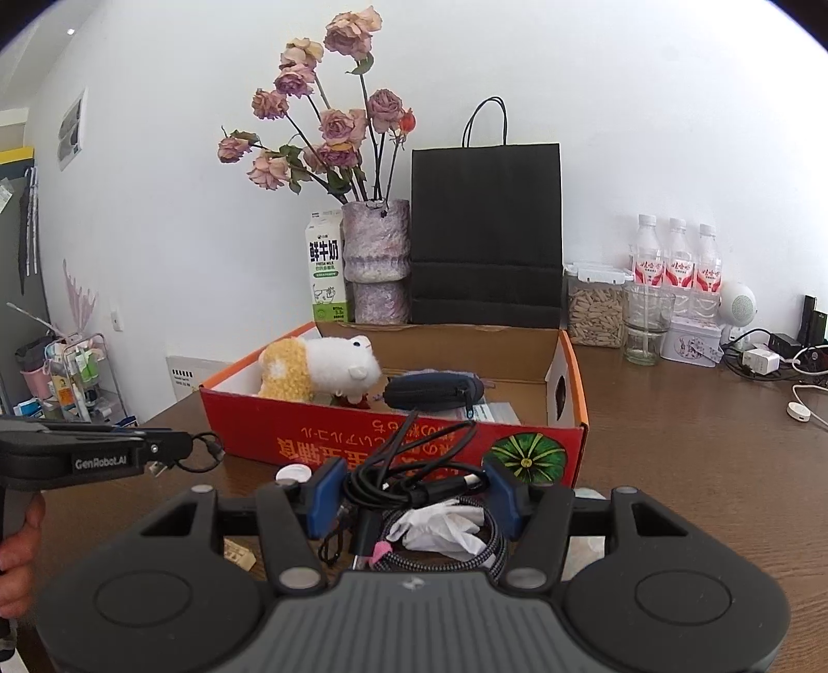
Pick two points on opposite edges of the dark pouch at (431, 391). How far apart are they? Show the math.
True size: about 7.9 cm
Endpoints: (385, 387), (482, 396)
Size in the image = sqrt((482 - 385)^2 + (396 - 387)^2) = 97 px
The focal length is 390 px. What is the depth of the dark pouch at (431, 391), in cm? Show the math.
Distance from the camera = focal length * true size / size in the image = 390 * 7.9 / 97 = 31.8 cm
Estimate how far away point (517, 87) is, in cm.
54.5
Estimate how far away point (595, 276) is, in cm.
53.9
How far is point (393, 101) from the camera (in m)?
0.49
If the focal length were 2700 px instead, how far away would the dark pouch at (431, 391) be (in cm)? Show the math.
Distance from the camera = focal length * true size / size in the image = 2700 * 7.9 / 97 = 219.9 cm
